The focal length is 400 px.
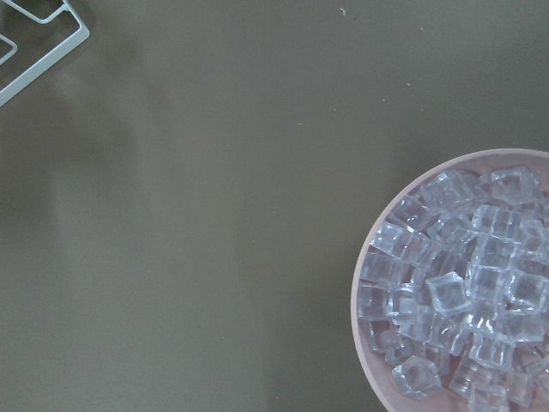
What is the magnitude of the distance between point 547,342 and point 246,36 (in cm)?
33.7

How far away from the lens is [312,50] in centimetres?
34.8

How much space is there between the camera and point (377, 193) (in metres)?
0.343

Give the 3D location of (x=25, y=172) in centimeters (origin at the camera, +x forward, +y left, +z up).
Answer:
(35.4, 22.2, 3.1)

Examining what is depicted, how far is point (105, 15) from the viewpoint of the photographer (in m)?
0.355

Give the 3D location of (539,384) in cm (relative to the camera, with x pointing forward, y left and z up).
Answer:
(28.2, -18.8, -12.5)

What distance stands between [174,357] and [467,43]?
1.219ft

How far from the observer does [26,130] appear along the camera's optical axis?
355mm

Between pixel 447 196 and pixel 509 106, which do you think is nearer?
pixel 447 196

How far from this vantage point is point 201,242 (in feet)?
1.139

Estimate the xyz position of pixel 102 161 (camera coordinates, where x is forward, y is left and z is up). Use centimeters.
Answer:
(35.2, 15.2, 4.1)

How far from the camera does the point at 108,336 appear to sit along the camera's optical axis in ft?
1.140

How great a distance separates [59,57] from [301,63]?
21.5 cm

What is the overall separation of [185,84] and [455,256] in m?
0.260

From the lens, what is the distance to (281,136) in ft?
1.139

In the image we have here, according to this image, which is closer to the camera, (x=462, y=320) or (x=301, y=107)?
(x=462, y=320)

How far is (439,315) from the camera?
282 millimetres

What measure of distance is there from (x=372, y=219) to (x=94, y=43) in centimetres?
29.0

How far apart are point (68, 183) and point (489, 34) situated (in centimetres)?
38.9

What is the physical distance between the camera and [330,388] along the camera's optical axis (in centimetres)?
34.1

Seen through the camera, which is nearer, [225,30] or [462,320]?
[462,320]
